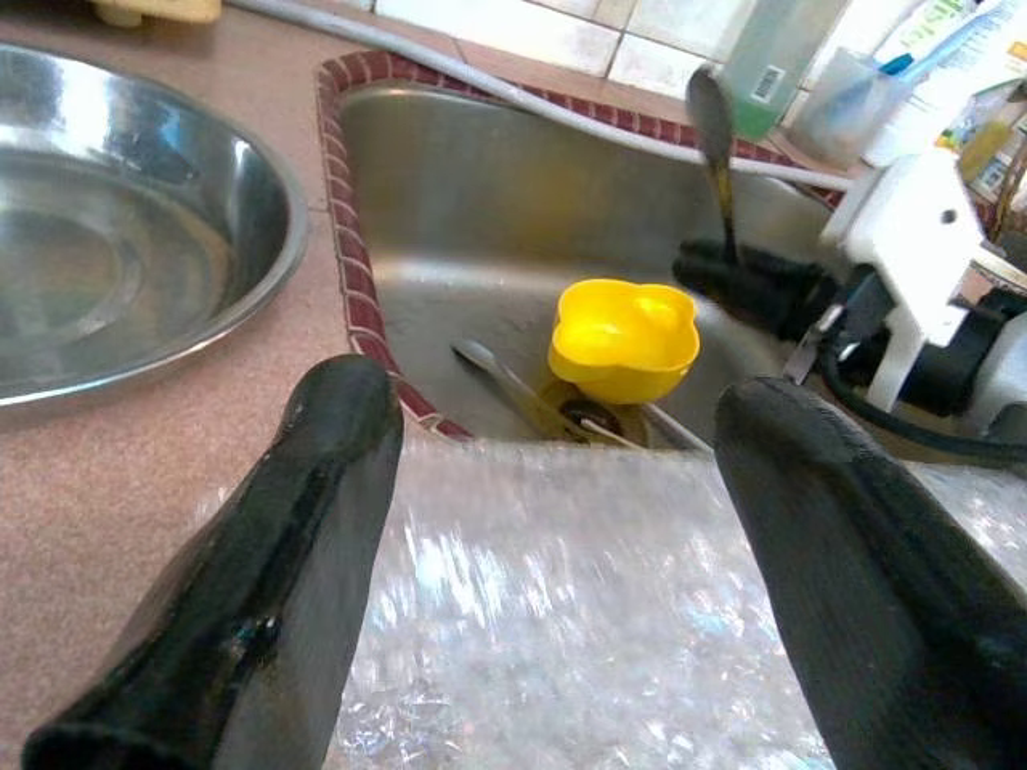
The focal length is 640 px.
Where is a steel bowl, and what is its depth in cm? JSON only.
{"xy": [154, 220], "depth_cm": 20.9}
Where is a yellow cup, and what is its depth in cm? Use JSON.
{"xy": [626, 337], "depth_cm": 47.7}
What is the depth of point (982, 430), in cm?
25.2
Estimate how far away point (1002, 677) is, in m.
0.052
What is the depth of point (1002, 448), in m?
0.242
